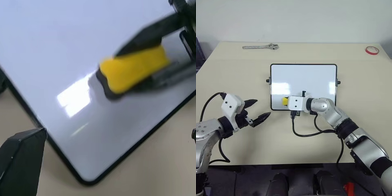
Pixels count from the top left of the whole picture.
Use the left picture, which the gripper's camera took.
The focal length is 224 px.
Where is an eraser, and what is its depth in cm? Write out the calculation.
Location: (134, 71)
Edges: (101, 84), (164, 52)
Apparent size = sqrt((164 - 101)^2 + (84 - 52)^2) = 71 px
Actual size: about 6.0 cm
Depth = focal length * actual size / apparent size = 224 * 6.0 / 71 = 18.9 cm
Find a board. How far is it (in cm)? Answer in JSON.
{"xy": [35, 43], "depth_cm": 18.7}
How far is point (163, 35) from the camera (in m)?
0.180
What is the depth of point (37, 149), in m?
0.091
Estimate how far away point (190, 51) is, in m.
0.187
